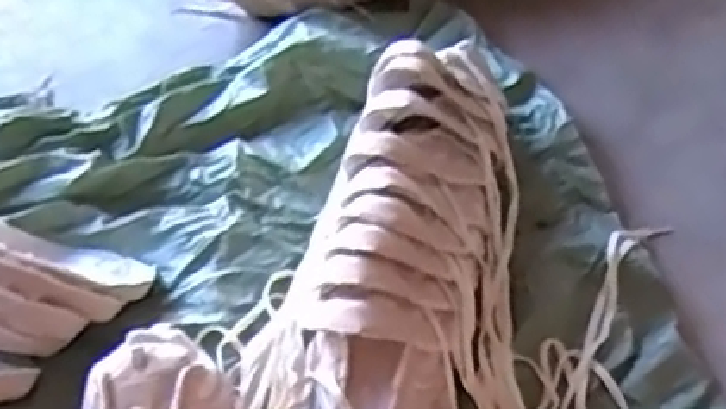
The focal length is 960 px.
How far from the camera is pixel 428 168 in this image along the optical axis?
3.155 ft

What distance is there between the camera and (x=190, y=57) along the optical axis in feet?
4.47

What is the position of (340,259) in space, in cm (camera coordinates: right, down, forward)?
(-2.0, 4.9, 86.1)

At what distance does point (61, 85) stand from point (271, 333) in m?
0.56

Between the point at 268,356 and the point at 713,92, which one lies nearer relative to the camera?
the point at 268,356

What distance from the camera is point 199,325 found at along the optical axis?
1014 millimetres

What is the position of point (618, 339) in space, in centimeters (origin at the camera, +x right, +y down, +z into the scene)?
(26.2, 13.8, 97.6)

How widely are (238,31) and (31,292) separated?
0.54 metres

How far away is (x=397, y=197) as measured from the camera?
2.929 feet

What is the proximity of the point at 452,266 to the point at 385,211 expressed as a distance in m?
0.10

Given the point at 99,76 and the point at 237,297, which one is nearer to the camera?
the point at 237,297

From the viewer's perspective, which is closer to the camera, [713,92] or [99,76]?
[713,92]

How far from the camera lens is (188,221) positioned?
3.595 feet

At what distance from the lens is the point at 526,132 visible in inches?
45.11

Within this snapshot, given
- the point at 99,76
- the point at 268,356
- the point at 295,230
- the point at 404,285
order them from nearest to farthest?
the point at 404,285 → the point at 268,356 → the point at 295,230 → the point at 99,76

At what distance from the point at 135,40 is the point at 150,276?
450 mm

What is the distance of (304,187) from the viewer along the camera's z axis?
3.700 ft

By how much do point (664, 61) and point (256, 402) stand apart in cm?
69.5

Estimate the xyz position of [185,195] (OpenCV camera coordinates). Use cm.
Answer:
(-20.5, -1.0, 112.7)

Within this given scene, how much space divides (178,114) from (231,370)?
1.195 ft

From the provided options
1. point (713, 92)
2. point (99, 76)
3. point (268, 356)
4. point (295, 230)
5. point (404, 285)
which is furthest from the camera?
point (99, 76)

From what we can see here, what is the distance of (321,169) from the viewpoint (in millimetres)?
1142

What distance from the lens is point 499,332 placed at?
0.98 meters
